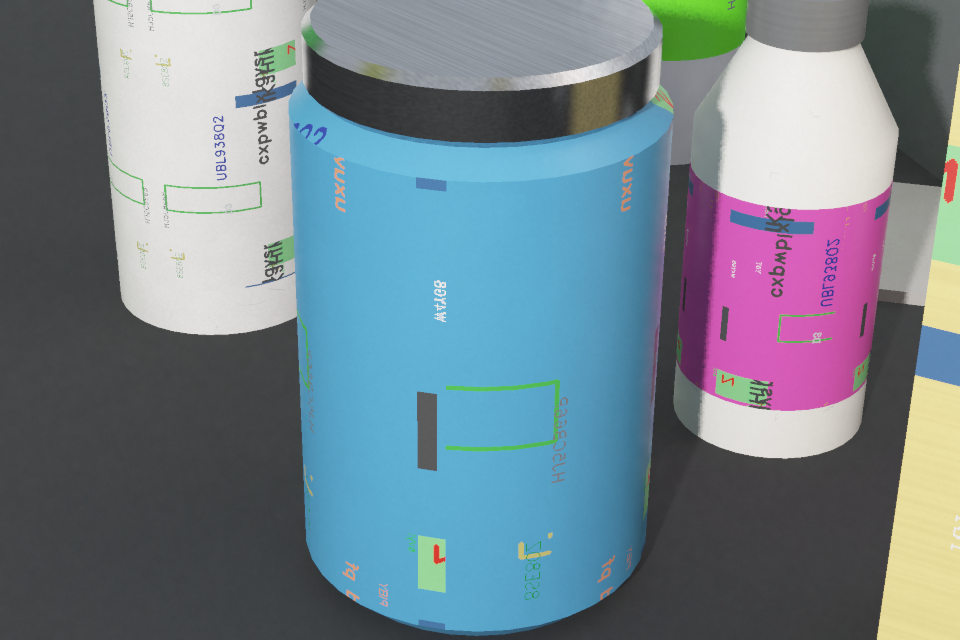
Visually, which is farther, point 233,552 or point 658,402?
point 658,402

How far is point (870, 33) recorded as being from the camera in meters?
0.69

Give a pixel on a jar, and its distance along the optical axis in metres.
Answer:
(478, 301), 0.380 metres

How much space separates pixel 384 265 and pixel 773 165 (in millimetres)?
123

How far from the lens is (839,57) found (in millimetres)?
457

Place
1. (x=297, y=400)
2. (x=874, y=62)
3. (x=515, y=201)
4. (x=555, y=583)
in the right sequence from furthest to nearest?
(x=874, y=62) > (x=297, y=400) > (x=555, y=583) > (x=515, y=201)

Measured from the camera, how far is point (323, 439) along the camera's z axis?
0.42 meters

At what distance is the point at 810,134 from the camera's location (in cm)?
45.6

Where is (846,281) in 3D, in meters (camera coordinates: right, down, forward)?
(0.094, -0.010, 0.475)

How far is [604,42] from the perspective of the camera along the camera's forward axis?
1.248 feet

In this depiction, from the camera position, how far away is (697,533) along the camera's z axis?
0.47m

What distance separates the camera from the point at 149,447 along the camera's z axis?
1.634 ft

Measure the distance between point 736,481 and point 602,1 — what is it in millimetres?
146

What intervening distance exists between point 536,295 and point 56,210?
29.4 cm

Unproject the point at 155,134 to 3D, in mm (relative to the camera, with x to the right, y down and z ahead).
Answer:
(-92, -53, 525)

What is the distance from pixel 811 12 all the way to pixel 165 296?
21.3 cm

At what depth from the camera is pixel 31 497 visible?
0.48 m
